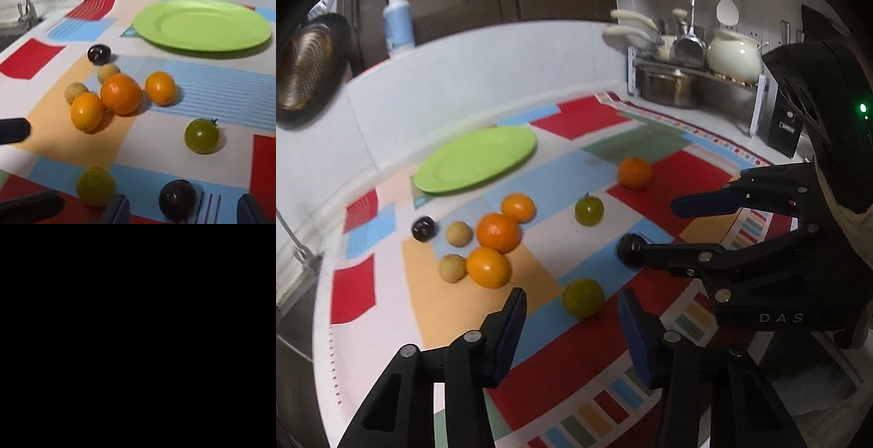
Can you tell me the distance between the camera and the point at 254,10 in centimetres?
41.6

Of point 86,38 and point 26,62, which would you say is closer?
point 26,62

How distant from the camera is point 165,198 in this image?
153mm

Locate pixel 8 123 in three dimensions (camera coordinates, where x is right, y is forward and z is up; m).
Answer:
(-0.086, 0.150, -0.005)

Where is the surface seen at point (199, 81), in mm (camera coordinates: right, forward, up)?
(69, 277, 36)

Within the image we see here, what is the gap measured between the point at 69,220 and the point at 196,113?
15.2 cm

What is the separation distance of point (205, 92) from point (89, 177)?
0.512 feet

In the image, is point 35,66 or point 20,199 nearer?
point 20,199

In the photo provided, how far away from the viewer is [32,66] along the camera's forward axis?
357 mm

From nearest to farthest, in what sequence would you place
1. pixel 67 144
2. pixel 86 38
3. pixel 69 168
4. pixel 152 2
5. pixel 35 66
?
pixel 69 168
pixel 67 144
pixel 35 66
pixel 86 38
pixel 152 2

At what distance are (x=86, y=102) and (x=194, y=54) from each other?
170mm

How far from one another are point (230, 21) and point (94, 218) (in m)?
0.374

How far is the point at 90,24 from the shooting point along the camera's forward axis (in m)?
0.453

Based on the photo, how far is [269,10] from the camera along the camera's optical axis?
1.333 feet

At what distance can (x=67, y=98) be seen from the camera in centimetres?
26.1

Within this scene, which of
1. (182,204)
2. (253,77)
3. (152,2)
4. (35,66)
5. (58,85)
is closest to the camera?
(182,204)

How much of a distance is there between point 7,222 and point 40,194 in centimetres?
2.4

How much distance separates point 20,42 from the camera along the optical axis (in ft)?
1.478

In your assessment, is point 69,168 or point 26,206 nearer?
point 26,206

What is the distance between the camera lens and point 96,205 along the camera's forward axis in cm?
17.0

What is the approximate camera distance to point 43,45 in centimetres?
40.2

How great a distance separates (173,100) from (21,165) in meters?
0.166

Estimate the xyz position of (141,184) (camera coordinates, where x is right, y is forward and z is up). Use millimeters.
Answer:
(2, 187, -56)
